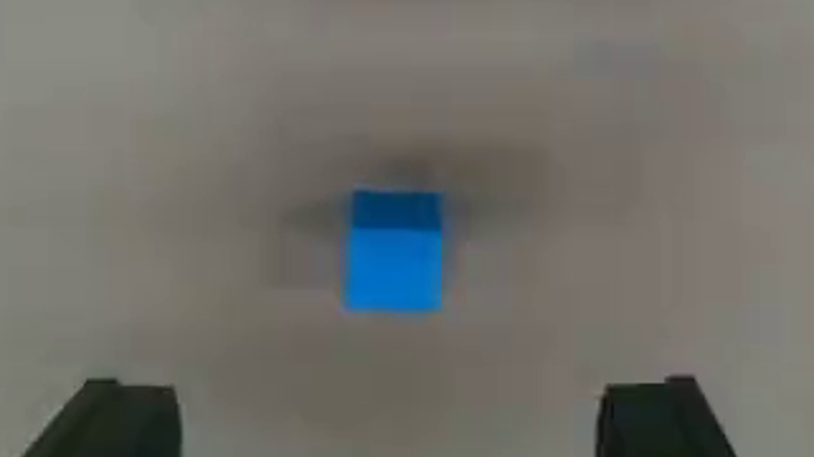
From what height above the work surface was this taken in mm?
370 millimeters.

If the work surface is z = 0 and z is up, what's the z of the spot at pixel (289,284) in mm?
0 millimeters.

